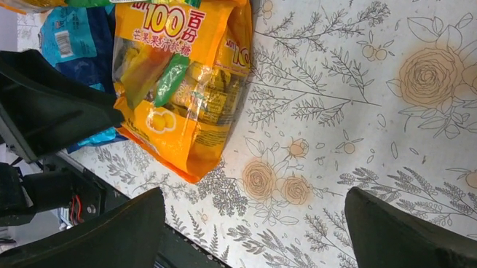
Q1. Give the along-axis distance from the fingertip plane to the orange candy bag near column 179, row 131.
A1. 0.118 m

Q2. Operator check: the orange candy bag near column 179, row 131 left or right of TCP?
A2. Left

